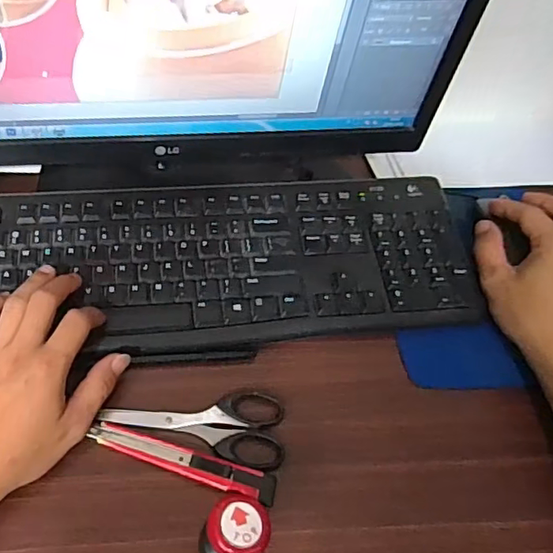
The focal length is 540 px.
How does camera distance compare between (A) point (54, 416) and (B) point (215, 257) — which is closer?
(A) point (54, 416)

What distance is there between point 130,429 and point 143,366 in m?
0.050

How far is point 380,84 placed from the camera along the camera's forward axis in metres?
0.441

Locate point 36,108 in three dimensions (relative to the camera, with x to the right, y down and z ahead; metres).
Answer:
(-0.183, -0.128, 0.386)

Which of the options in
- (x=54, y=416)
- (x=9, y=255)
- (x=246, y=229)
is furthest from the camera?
(x=246, y=229)

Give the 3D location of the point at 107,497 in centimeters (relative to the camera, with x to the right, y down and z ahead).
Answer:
(-11.9, 15.4, 36.4)

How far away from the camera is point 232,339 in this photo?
438 mm

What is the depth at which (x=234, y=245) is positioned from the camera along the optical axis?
469mm

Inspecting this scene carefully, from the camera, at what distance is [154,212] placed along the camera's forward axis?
470 millimetres

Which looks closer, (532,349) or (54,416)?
(54,416)

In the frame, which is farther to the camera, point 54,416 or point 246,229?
point 246,229

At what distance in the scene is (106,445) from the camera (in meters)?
0.377

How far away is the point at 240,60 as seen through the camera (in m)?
0.395

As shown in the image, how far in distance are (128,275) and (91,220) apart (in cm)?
6.5

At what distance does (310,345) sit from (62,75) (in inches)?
11.15

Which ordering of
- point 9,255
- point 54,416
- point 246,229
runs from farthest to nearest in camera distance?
point 246,229, point 9,255, point 54,416

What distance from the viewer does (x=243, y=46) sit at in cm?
38.7

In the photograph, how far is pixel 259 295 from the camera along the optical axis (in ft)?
1.484

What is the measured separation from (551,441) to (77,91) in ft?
1.433

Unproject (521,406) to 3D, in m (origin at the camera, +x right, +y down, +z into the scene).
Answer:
(0.183, 0.101, 0.467)

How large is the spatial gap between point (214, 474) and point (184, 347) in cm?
9.8

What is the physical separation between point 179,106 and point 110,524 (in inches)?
12.16

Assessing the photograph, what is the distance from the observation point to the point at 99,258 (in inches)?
17.21
